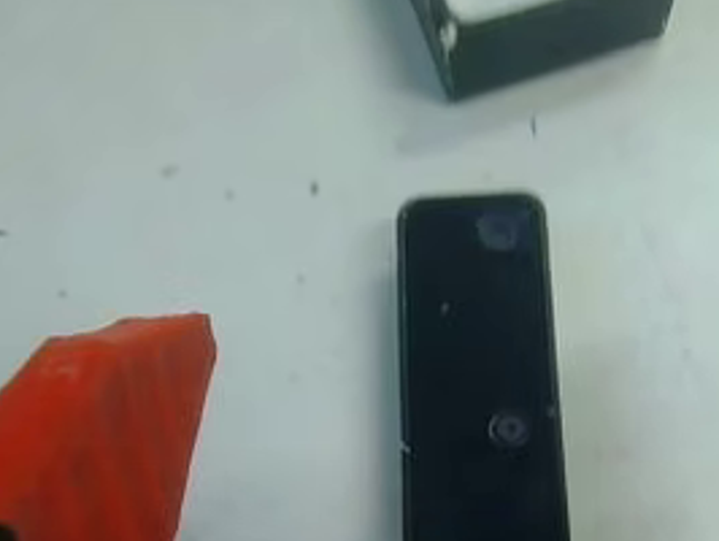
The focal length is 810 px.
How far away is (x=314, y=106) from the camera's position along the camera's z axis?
0.19 meters

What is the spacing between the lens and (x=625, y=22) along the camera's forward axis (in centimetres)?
16.9

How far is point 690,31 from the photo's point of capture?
0.18 m

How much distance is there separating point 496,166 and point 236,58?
64 millimetres

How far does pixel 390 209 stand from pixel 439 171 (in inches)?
0.52

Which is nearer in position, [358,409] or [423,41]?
[358,409]

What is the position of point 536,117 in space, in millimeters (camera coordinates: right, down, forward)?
(38, -32, 176)

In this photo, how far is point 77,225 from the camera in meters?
0.19

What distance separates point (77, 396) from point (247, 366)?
7.8 cm

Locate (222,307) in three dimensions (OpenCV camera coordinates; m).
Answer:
(-0.028, 0.008, 0.174)

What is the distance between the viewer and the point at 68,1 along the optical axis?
0.21 m

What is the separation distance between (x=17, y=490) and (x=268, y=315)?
0.10 metres

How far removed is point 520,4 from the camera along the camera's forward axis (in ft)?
0.53

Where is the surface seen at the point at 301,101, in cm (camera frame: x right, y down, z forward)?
(-1.2, -3.6, 18.8)

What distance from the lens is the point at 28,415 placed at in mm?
88

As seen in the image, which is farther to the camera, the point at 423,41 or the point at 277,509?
the point at 423,41

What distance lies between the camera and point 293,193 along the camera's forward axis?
0.18 meters

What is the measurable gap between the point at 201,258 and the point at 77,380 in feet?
0.28

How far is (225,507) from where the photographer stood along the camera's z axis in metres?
0.16
